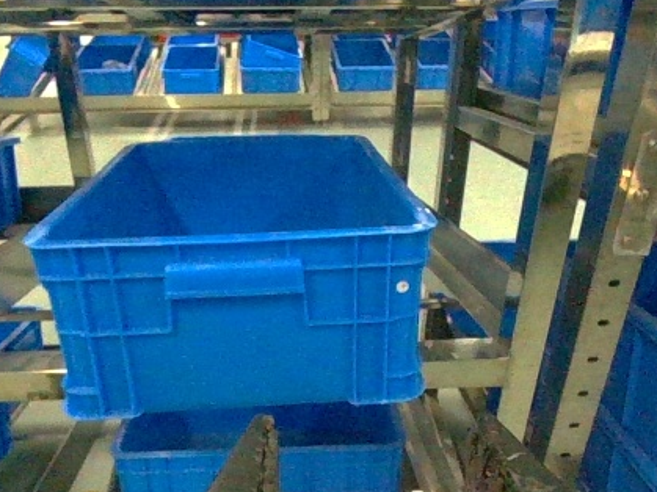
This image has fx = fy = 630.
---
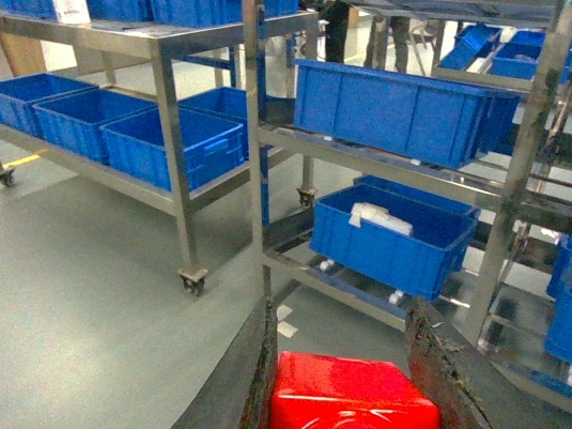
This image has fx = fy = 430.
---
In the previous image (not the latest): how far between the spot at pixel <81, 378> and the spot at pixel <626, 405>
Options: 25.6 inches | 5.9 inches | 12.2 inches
25.6 inches

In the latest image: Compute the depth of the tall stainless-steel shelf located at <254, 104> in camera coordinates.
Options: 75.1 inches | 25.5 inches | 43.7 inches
43.7 inches

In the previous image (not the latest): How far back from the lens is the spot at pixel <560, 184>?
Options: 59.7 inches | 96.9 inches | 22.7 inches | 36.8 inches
22.7 inches

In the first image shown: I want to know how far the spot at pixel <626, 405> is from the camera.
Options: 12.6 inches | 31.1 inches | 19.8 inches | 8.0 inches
31.1 inches

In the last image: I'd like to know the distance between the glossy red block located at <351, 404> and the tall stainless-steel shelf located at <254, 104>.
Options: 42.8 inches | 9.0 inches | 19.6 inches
42.8 inches

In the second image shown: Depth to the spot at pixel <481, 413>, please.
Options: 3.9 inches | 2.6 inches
2.6 inches

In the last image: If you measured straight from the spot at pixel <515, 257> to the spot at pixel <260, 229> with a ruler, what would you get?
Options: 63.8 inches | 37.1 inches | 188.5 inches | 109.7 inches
37.1 inches

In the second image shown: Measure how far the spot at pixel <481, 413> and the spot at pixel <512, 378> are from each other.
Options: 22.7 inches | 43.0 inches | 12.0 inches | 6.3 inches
43.0 inches

